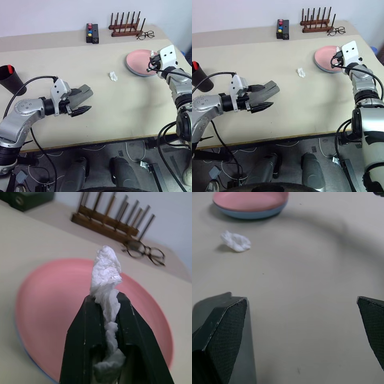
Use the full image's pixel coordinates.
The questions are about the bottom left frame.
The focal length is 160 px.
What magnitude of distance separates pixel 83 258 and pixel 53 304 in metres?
0.16

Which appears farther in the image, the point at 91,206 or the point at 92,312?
the point at 91,206

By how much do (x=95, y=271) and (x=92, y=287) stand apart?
0.040 ft

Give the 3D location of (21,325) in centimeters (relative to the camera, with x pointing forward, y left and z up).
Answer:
(15.2, 7.4, -3.8)

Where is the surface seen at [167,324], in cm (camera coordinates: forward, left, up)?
(23.4, -10.3, -5.4)

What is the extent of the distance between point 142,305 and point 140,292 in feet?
0.09

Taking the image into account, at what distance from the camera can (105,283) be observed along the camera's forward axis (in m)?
0.09

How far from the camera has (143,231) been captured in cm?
52.7

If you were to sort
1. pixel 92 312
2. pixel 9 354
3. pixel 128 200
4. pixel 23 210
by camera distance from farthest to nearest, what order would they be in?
pixel 128 200 > pixel 23 210 > pixel 9 354 > pixel 92 312

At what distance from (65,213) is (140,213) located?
251mm

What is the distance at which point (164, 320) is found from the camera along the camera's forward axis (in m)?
0.24

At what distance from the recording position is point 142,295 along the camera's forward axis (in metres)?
0.28

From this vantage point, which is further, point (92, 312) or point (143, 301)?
point (143, 301)

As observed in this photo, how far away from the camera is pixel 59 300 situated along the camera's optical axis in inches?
8.17

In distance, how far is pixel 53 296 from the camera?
0.20 m

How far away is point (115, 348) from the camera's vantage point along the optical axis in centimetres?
6.1

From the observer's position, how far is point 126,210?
53.5 cm
